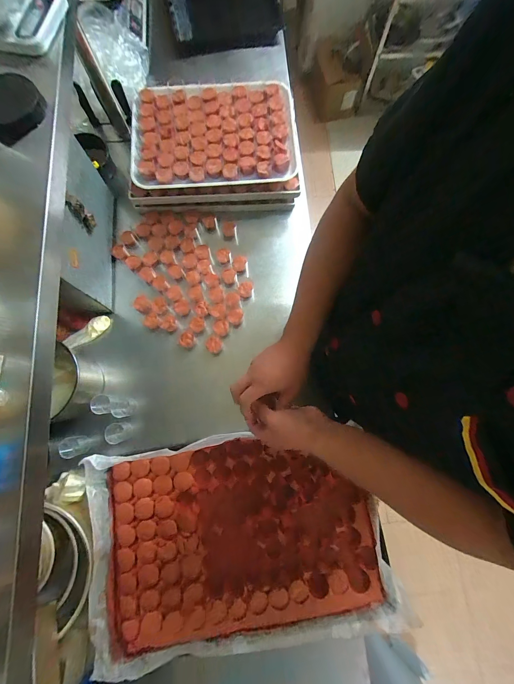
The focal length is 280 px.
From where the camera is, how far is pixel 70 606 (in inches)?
21.57

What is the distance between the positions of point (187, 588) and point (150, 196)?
912mm

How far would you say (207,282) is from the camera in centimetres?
73.5

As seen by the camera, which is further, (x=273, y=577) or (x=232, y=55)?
(x=232, y=55)

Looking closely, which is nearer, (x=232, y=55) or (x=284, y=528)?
(x=284, y=528)

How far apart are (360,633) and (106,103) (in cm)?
143.3

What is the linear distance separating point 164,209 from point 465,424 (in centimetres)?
82.3

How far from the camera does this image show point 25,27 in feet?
1.849

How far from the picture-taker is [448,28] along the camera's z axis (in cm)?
151.9

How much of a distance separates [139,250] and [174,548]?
0.749 m

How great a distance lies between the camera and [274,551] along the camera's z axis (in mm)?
608

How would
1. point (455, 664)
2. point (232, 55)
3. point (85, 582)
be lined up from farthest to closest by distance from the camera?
point (455, 664)
point (232, 55)
point (85, 582)

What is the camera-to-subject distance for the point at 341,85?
1634 millimetres

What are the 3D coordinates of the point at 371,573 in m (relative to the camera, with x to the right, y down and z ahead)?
(0.246, 0.495, 0.601)

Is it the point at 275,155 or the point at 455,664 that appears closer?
the point at 275,155

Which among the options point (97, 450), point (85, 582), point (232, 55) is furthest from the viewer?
point (232, 55)

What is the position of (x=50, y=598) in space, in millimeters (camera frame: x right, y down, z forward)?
(-397, 495, 542)

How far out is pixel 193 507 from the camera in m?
0.632

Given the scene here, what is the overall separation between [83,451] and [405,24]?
7.590 feet

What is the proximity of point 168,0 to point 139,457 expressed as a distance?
1.440 meters

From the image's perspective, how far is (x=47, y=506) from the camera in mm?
585

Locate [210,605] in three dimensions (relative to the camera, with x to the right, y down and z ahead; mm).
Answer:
(-96, 545, 581)

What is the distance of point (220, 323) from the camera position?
711mm
